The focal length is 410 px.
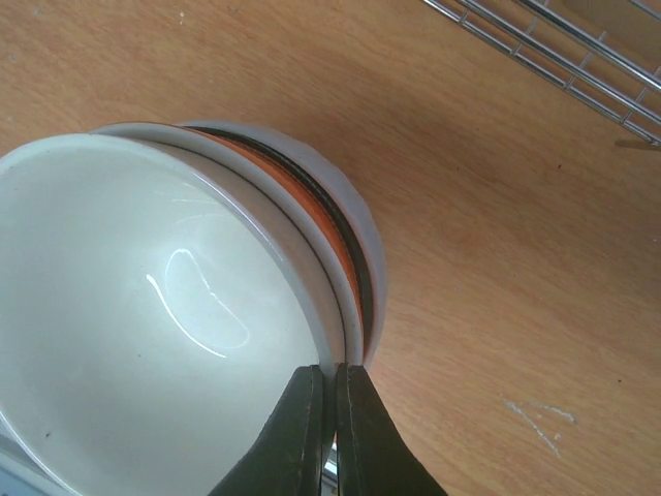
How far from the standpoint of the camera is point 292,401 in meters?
0.072

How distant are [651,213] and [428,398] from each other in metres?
0.159

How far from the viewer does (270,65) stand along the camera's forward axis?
8.66 inches

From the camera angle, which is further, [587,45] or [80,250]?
[587,45]

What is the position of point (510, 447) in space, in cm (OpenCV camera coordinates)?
(10.7, 11.8, 23.5)

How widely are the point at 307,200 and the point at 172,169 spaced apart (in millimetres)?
38

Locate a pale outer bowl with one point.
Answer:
(364, 233)

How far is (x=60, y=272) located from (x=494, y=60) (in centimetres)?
22.2

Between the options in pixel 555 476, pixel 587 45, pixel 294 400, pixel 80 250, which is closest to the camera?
pixel 294 400

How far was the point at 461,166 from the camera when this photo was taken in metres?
0.220

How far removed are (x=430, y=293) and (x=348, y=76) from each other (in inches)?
5.00

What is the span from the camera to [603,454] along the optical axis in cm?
23.2

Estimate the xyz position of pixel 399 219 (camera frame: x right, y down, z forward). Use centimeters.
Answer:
(4.0, -1.4, 22.5)

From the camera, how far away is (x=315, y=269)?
0.328 ft

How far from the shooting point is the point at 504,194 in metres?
0.221

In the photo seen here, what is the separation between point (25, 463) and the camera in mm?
249

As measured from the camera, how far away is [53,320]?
136mm

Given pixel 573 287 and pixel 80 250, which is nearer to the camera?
pixel 80 250

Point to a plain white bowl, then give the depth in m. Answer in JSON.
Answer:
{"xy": [134, 310], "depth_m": 0.156}
